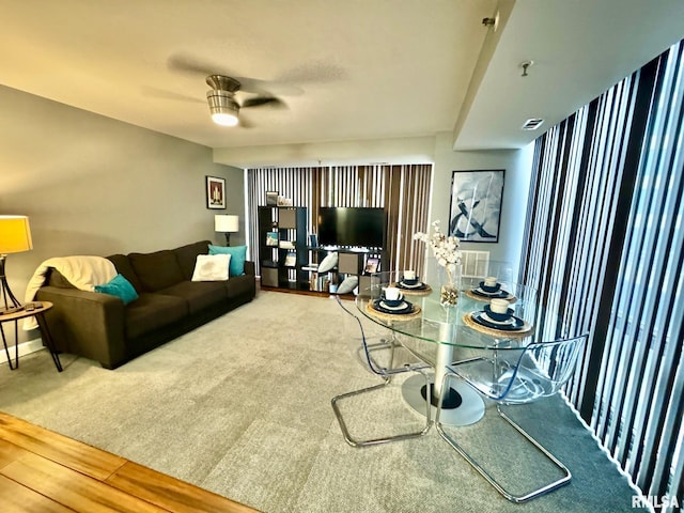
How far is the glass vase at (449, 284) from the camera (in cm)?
221.1
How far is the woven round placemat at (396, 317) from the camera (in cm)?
194.1
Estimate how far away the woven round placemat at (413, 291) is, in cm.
246.3
